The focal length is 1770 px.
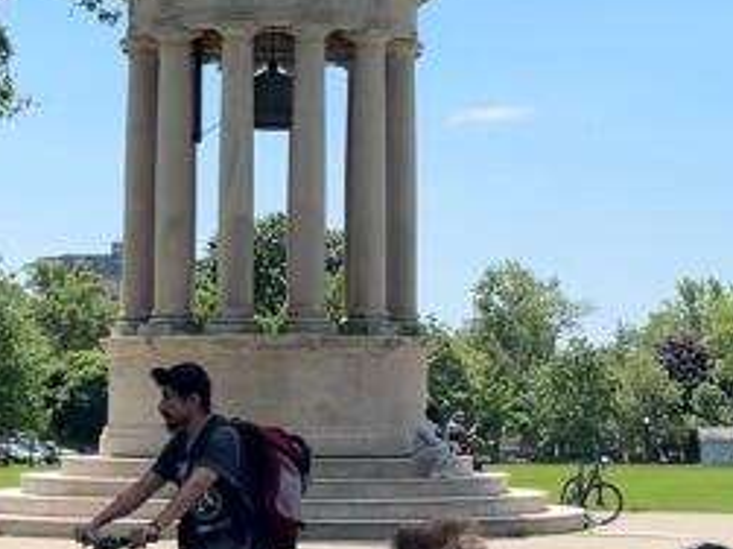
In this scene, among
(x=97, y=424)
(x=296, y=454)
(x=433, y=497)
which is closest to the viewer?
(x=296, y=454)

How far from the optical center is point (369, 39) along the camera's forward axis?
72.3 feet

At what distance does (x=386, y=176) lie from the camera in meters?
23.2

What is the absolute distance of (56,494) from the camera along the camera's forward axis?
1987 centimetres

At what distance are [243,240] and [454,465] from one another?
3.75m

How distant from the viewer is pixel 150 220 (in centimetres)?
2286

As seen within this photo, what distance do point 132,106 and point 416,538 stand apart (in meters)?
17.6

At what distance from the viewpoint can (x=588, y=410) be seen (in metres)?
77.6

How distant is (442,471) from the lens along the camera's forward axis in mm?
21374

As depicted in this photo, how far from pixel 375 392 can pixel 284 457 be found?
504 inches

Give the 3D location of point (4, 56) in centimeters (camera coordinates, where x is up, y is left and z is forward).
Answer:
(164, 273, 1316)

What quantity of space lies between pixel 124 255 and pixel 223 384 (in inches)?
118

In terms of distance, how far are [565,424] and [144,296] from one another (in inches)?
2259

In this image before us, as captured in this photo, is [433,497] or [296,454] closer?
[296,454]

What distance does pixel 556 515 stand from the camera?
21.3 m

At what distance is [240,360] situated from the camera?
21.2m

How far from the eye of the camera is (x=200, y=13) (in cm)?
2133

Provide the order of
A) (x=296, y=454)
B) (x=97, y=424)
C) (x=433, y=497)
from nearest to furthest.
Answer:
1. (x=296, y=454)
2. (x=433, y=497)
3. (x=97, y=424)

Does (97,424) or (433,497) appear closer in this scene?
(433,497)

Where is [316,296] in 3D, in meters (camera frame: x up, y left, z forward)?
(-0.27, 0.62, 21.87)

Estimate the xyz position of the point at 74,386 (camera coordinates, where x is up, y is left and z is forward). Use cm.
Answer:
(-451, 1175, 7092)

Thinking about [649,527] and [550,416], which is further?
[550,416]

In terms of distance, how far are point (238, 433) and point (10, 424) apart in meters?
61.0
